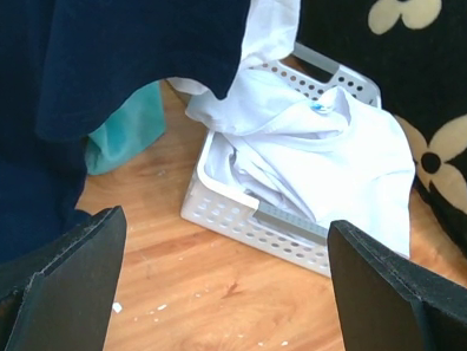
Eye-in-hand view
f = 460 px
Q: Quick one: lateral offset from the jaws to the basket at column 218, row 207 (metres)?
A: Maybe 0.012 metres to the left.
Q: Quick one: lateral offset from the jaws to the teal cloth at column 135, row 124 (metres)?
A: Maybe 0.109 metres to the left.
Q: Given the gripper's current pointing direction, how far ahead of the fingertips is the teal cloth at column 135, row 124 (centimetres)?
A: 28.6 centimetres in the pointing direction.
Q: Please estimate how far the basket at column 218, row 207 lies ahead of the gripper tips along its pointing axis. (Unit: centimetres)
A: Roughly 17.5 centimetres.
